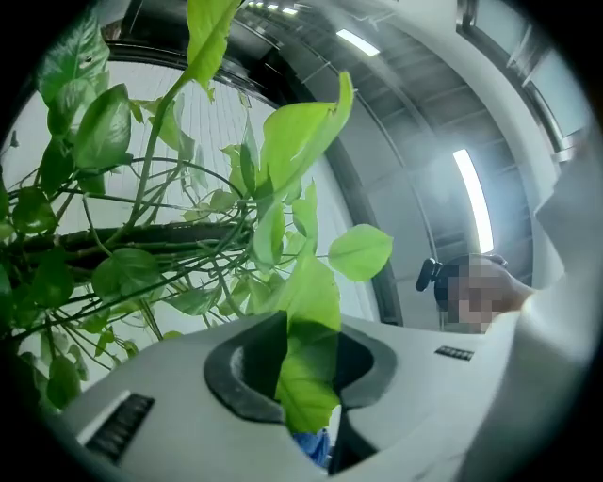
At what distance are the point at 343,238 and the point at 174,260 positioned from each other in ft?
1.25

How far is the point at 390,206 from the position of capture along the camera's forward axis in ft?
5.52

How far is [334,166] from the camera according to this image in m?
2.25

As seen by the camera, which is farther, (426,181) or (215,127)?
(426,181)

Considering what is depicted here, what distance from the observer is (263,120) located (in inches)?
48.09

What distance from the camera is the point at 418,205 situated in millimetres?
1466

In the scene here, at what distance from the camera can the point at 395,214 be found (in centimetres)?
166.6

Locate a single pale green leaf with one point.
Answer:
(306, 381)

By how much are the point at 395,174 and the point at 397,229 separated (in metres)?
0.72

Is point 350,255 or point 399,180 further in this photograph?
point 399,180

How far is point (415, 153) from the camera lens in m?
1.53

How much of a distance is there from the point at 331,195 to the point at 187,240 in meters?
1.86

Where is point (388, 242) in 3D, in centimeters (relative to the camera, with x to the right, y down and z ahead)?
(15.1, 0.5, 21.9)

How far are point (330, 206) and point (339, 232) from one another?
34.5 cm

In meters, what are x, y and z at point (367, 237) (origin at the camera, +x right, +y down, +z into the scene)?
(0.133, -0.004, 0.263)

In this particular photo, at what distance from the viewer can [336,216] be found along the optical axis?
1.73 m

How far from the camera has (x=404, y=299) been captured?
69.15 inches

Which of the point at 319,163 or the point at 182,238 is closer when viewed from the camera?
the point at 182,238
